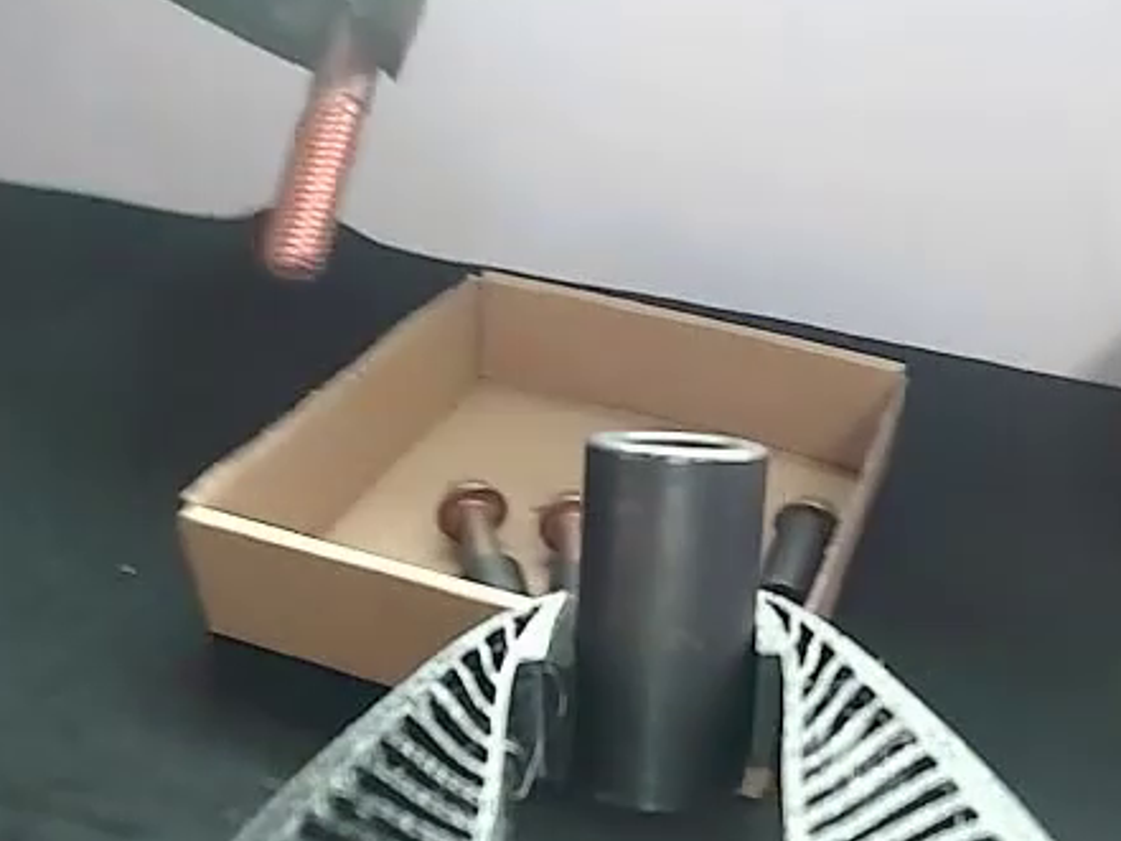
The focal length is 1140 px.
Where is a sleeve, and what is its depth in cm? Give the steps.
Location: (674, 527)
Edge pixels: (578, 615), (751, 627)
Apparent span = √((751 - 578)² + (627 - 615)²) = 173 px
Physical span ≈ 1.8 cm
Distance from the camera = focal length × physical span / apparent span = 1140 × 1.8 / 173 = 11.9 cm
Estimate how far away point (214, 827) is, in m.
0.259
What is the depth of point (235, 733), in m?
0.282
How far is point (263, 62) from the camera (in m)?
0.483
